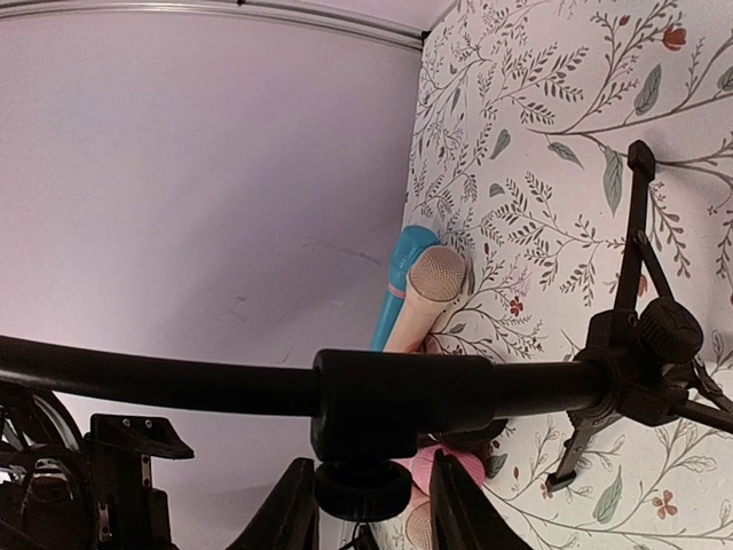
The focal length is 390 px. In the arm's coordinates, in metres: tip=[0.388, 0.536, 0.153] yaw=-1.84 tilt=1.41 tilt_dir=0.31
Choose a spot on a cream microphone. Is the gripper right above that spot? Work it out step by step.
Cream microphone: at (436, 274)
Where the gripper would land: (675, 428)
Error right in the picture: about -0.144 m
Error up in the picture: about 0.157 m
Picture right, in the arm's axes = (cos(yaw), sin(yaw)) = (cos(-1.84), sin(-1.84)) = (-0.266, -0.964)
Picture up, in the arm's axes = (-sin(yaw), cos(yaw)) = (0.964, -0.266)
Move = error right * picture right + error up * picture up = -0.144 * (-0.266, -0.964) + 0.157 * (0.964, -0.266) = (0.190, 0.097) m
Goal = tip + move = (0.388, 0.536) + (0.190, 0.097) = (0.578, 0.633) m
Distance to move = sqrt(0.190^2 + 0.097^2) = 0.213 m
Lined up (within 0.02 m)? 0.213 >= 0.02, so no
